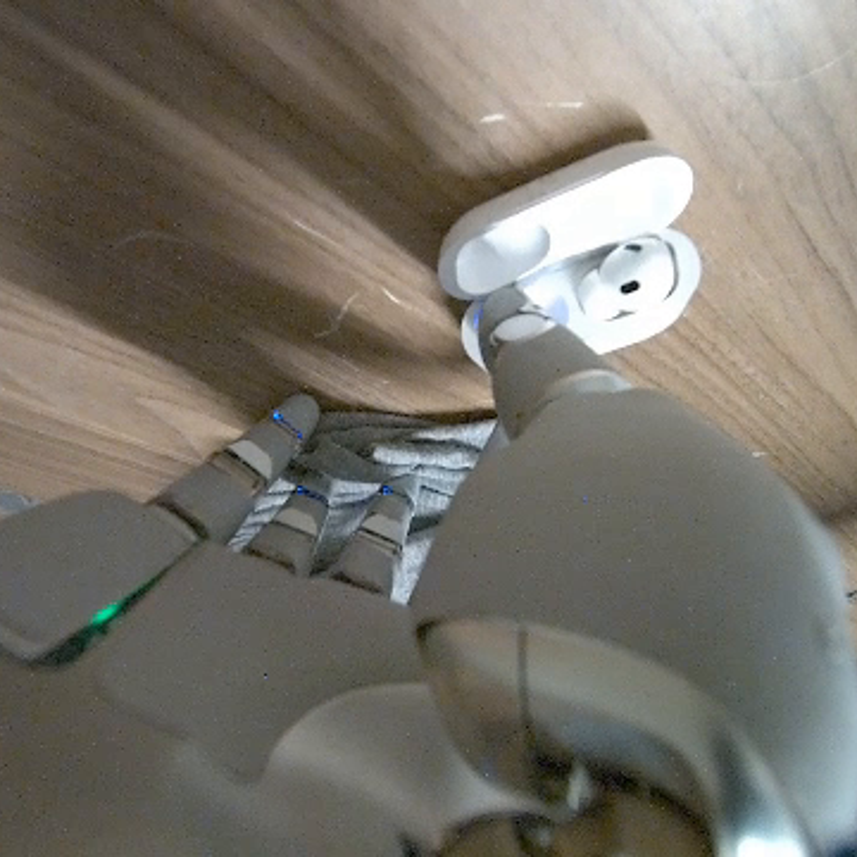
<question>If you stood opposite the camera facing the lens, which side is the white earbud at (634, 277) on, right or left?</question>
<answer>left</answer>
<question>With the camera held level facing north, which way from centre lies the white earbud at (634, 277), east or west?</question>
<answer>east</answer>
